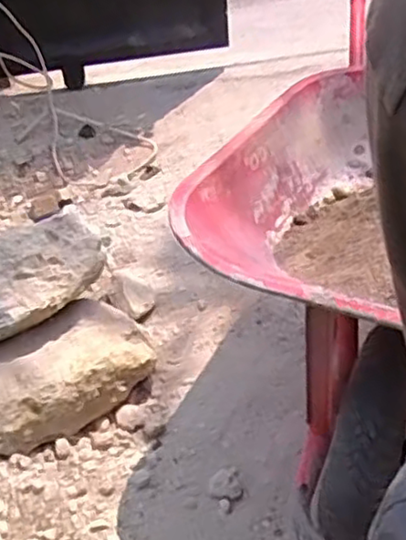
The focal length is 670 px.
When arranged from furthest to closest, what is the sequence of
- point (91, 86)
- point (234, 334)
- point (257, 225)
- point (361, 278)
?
point (91, 86) → point (234, 334) → point (257, 225) → point (361, 278)

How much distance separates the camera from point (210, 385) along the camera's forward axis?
4.574 ft

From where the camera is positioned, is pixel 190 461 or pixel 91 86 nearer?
pixel 190 461

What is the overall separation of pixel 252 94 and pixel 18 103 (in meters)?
0.801

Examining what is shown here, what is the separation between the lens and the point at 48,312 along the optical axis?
1.270 m

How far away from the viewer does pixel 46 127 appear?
7.276ft

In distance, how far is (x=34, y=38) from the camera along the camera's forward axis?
2.220 metres

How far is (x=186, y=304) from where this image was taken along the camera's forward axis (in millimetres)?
1582

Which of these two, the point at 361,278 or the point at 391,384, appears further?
the point at 391,384

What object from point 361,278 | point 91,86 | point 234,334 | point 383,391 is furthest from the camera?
point 91,86

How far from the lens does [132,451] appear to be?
1287 millimetres

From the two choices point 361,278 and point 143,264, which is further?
point 143,264

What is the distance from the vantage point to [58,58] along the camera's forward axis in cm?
229.1

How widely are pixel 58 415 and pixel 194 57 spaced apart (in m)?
1.564

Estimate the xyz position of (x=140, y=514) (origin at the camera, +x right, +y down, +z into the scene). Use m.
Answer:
(-0.112, 0.423, 1.194)

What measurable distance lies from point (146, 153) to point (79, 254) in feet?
2.998

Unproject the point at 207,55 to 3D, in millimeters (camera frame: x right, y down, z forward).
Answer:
(15, -773, 2389)

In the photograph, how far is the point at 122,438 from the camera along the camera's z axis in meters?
1.307

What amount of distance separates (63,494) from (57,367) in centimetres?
22.2

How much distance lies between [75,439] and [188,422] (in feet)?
0.722

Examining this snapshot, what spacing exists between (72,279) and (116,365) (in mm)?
185

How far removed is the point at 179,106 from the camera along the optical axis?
2.278 m

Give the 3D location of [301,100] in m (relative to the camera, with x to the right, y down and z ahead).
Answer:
(0.184, -0.321, 1.279)
